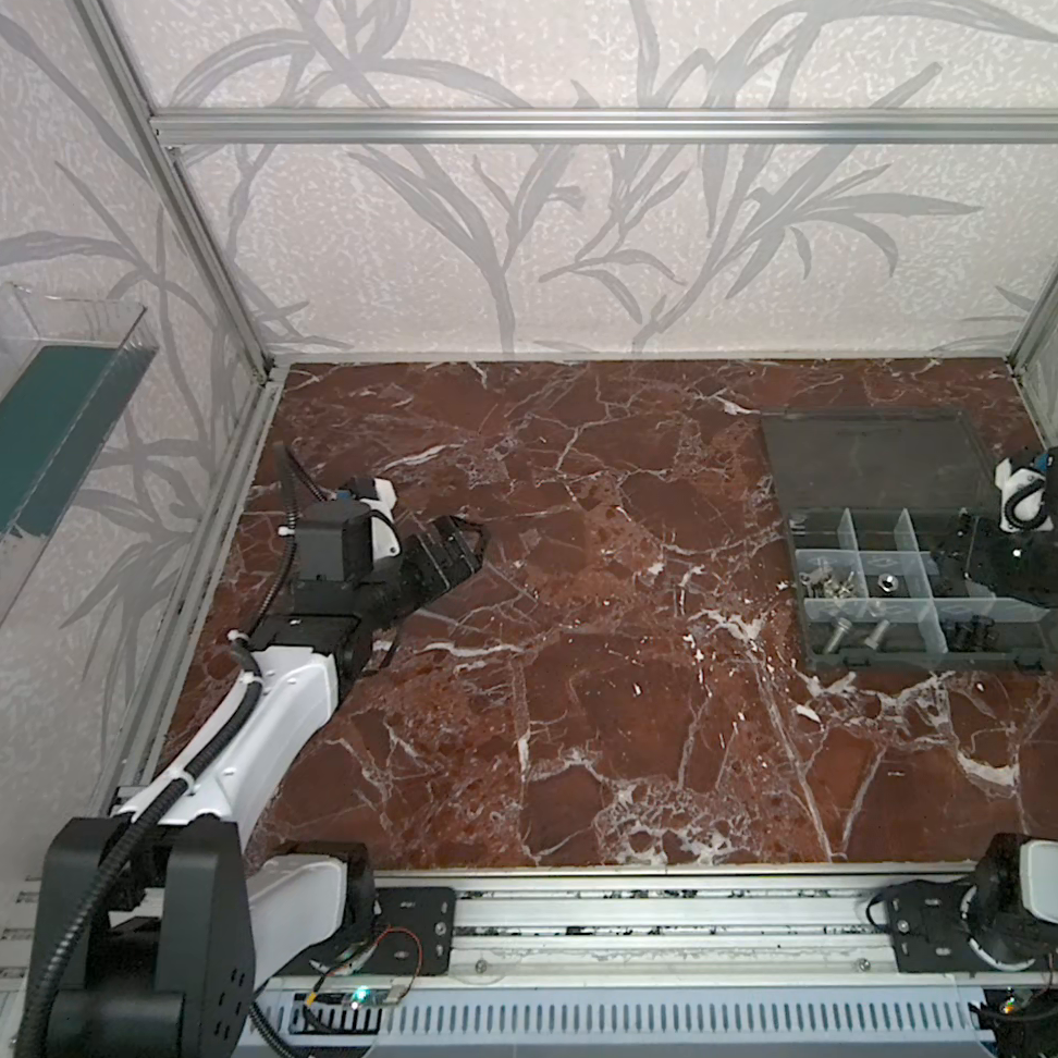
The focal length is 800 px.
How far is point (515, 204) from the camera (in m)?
1.075
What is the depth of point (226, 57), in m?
0.918
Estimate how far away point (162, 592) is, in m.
1.030
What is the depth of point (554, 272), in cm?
116.6
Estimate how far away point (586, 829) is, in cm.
81.4
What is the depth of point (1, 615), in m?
0.603
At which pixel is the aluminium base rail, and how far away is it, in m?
(520, 924), 0.768 m
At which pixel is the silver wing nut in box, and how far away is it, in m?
(820, 581), 0.962 m
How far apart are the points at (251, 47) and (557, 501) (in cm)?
64.9
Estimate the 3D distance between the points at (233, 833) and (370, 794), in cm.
44.7
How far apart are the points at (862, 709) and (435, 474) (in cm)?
61.5
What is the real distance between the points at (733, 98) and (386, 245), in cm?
50.7
